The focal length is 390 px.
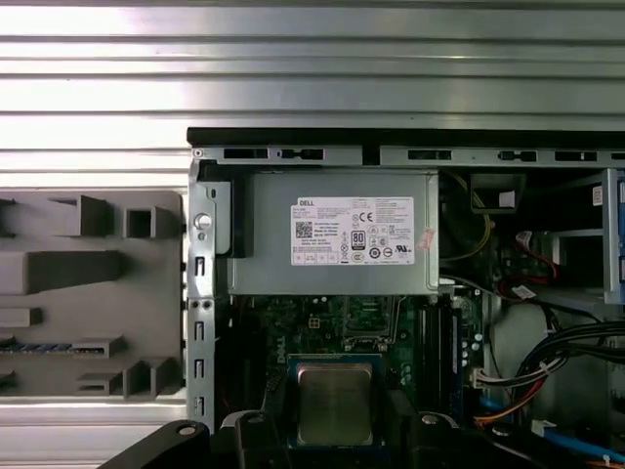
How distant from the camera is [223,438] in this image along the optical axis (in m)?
0.105

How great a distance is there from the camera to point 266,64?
40.6 centimetres

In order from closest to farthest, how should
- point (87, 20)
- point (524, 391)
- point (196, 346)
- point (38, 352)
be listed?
1. point (196, 346)
2. point (524, 391)
3. point (38, 352)
4. point (87, 20)

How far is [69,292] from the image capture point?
1.279 feet

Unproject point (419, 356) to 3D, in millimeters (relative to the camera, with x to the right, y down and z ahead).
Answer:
(105, 116, 381)

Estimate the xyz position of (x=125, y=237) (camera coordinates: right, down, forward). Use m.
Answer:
(-0.192, -0.001, 0.393)

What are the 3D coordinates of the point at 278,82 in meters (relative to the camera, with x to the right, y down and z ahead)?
(-0.036, -0.165, 0.406)

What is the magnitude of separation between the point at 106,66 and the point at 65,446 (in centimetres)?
39.4

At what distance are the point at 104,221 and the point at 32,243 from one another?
0.078 metres

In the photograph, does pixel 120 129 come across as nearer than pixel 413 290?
No

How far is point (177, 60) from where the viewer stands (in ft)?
1.328

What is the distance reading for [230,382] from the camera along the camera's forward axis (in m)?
0.239

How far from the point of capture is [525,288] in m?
0.306

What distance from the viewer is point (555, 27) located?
41.0 centimetres

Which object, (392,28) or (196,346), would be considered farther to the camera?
(392,28)

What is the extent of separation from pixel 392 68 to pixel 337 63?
5.8 cm

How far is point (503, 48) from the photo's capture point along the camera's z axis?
16.11 inches

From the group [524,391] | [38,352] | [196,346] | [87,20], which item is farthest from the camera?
[87,20]

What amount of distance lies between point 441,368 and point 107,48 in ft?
1.558

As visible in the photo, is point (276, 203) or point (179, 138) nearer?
point (276, 203)

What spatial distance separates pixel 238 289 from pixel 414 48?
327mm

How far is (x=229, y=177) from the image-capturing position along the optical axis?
232 millimetres

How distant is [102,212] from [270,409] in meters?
0.336
